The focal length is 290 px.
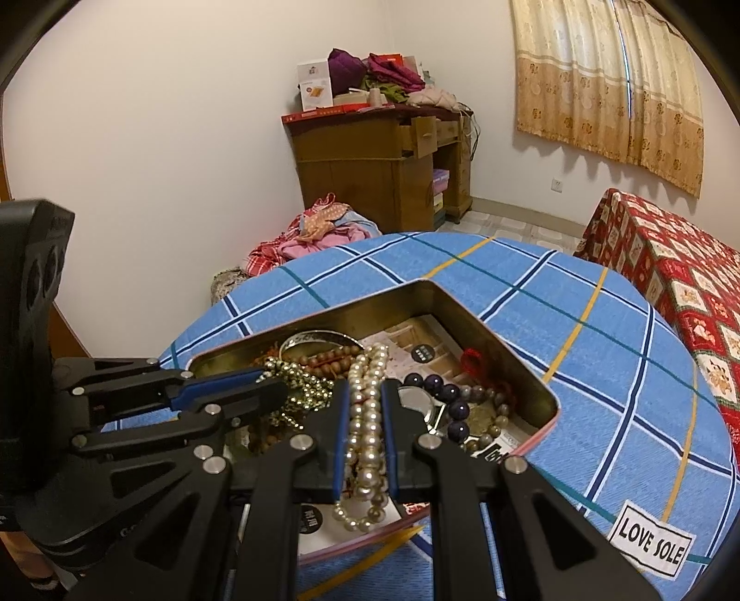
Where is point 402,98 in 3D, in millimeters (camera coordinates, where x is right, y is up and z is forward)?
(204, 1094, 1110)

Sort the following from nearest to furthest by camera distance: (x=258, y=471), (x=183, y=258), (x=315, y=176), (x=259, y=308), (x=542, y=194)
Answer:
(x=258, y=471) < (x=259, y=308) < (x=183, y=258) < (x=315, y=176) < (x=542, y=194)

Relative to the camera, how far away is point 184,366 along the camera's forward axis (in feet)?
0.72

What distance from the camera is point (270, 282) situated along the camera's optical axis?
309mm

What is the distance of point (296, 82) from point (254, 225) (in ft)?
2.50

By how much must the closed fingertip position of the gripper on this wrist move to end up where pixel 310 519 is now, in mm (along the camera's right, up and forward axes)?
(-30, -80, 0)

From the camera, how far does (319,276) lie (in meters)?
0.31

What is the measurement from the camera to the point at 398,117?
858mm

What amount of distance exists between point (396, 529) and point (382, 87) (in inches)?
60.29

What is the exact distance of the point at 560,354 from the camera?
7.54 inches

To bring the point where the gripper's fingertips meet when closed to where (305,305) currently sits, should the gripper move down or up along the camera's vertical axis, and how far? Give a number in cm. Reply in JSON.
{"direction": "up", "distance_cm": 4.6}

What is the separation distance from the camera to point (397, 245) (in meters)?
0.34

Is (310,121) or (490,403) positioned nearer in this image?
(490,403)

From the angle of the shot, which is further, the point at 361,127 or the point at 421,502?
the point at 361,127

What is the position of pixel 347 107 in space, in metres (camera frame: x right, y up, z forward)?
(-0.059, 0.839, 0.919)

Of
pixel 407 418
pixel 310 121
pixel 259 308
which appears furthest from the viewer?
pixel 310 121

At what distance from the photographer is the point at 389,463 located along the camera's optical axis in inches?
2.95

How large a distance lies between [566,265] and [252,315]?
364mm

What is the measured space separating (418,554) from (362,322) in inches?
6.74

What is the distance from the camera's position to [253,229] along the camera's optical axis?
1.18 m

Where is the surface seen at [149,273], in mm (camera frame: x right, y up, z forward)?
(-785, 153, 825)

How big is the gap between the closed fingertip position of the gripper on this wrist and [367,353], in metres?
0.02

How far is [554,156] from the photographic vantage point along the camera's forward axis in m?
1.38

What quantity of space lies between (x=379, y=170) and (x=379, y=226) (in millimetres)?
264

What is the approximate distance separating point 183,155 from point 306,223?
0.58 m

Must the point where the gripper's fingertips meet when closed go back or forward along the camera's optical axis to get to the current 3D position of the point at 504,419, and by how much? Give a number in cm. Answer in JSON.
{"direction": "forward", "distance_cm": 2.2}

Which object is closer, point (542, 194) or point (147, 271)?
point (147, 271)
